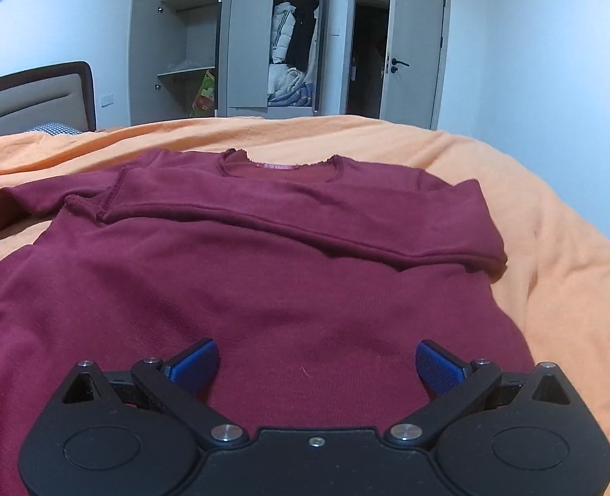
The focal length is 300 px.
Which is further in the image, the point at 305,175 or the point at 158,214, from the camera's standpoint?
the point at 305,175

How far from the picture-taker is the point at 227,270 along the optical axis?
17.4cm

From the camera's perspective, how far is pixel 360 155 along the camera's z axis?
46.5 centimetres

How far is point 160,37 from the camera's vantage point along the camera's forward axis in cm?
232.2

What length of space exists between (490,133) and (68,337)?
2730 mm

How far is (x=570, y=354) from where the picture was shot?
0.415 feet

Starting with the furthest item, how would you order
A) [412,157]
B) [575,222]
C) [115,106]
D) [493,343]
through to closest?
[115,106] > [412,157] > [575,222] > [493,343]

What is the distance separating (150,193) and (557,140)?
75.52 inches

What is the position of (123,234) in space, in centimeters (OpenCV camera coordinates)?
(-13.1, -1.2, 19.3)

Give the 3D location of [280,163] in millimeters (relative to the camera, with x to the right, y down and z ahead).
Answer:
(-35, -122, 432)

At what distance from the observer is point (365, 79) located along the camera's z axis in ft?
11.871

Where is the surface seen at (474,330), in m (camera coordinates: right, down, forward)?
(0.091, 0.043, 0.142)

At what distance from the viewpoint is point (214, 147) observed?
477 millimetres

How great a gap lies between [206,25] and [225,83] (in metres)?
1.131

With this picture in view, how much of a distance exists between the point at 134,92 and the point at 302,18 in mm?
1676

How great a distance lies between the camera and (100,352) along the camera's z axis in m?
0.116

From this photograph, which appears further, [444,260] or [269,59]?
[269,59]

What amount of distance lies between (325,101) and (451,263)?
2650 mm

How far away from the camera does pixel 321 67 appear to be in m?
2.349

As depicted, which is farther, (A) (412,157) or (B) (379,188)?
(A) (412,157)

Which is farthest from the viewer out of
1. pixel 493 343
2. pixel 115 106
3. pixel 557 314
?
pixel 115 106

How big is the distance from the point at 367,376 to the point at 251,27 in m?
2.961

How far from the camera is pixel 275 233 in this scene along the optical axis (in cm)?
21.3
